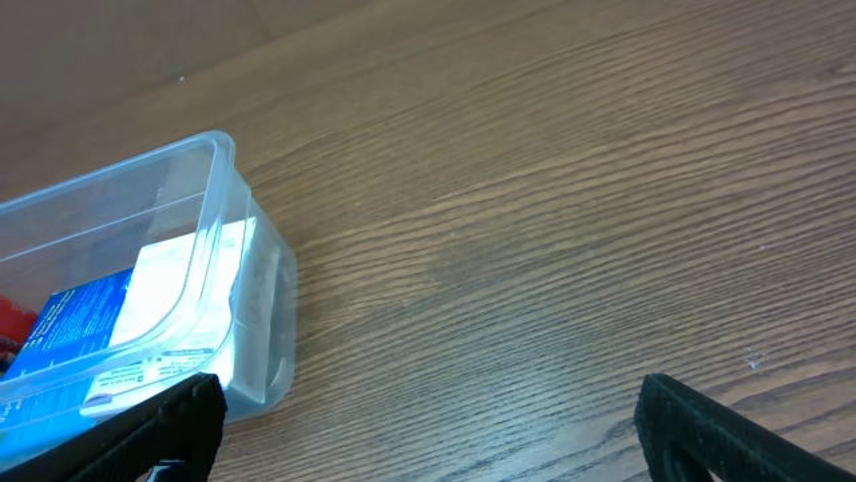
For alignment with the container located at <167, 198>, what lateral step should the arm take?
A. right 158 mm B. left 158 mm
B
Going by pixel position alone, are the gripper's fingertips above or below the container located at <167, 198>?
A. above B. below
B
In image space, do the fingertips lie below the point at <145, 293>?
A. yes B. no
A
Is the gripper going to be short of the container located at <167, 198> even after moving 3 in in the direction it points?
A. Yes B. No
A
